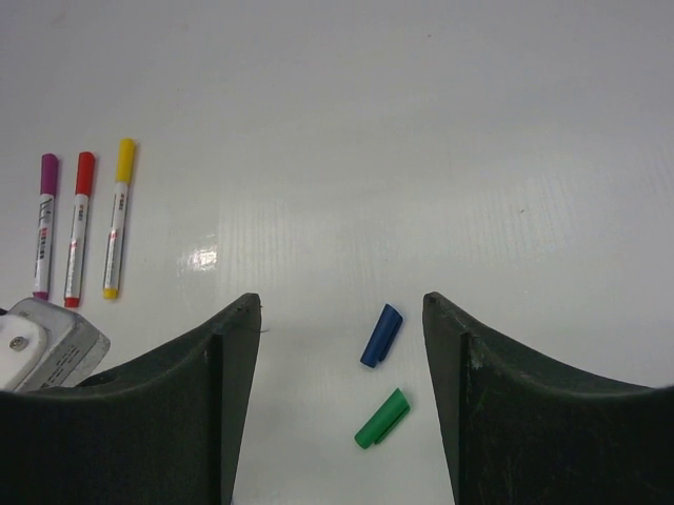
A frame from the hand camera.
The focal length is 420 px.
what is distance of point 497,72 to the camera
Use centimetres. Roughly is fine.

31 centimetres

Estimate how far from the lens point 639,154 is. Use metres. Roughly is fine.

0.27 metres

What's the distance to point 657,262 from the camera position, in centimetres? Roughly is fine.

25 centimetres

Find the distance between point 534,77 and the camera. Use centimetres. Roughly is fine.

30 centimetres

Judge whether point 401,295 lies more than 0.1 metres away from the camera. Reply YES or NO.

YES

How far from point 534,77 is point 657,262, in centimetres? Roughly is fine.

15 centimetres

